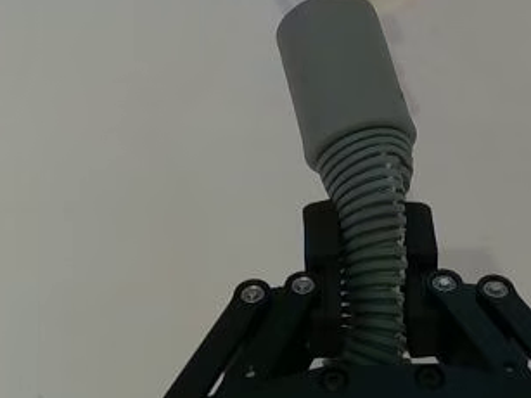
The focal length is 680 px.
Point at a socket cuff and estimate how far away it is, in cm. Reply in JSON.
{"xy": [334, 80], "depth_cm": 17.0}
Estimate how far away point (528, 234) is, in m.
0.342
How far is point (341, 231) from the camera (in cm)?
16.3
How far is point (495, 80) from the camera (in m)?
0.414
